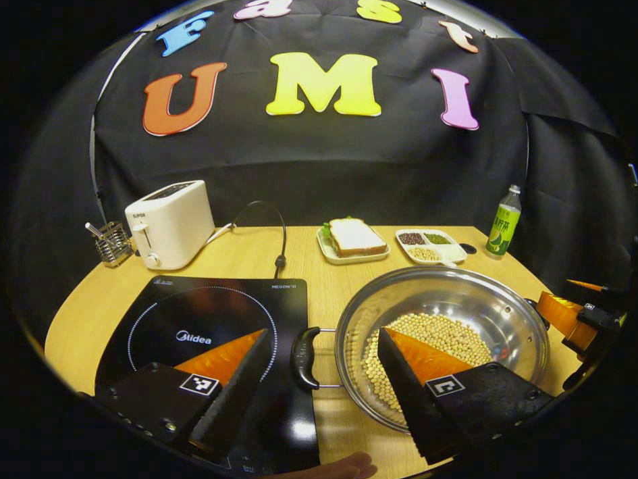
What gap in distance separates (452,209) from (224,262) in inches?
30.61

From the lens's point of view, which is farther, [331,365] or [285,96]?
[285,96]

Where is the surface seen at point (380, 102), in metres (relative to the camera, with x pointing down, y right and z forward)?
(-0.494, 0.186, 0.531)

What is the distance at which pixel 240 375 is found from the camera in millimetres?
84

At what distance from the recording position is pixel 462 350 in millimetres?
199

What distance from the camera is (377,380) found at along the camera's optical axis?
7.03 inches

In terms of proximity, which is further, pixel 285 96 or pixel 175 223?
pixel 285 96

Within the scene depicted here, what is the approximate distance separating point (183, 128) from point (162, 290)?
579 mm

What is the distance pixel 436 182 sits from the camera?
0.648m

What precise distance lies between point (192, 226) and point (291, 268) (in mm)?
249

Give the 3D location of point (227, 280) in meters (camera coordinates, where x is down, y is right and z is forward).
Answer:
(0.068, -0.136, 0.292)

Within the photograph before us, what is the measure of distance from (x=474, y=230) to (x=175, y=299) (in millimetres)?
805

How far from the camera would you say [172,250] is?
0.353m

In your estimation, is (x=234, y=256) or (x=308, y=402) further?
(x=234, y=256)

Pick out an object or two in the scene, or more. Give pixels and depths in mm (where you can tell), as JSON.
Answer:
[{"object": "green bottle", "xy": [506, 221], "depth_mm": 372}, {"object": "steel pot", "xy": [482, 314], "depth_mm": 232}, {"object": "sandwich plate", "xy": [354, 239], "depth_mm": 452}, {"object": "wire utensil holder", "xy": [110, 242]}, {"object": "white toaster", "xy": [171, 221], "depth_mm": 341}, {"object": "black induction cooktop", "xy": [198, 321], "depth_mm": 215}]

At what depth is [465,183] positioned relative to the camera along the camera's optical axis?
0.650m

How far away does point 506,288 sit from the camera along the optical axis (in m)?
0.215

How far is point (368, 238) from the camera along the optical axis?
0.459m
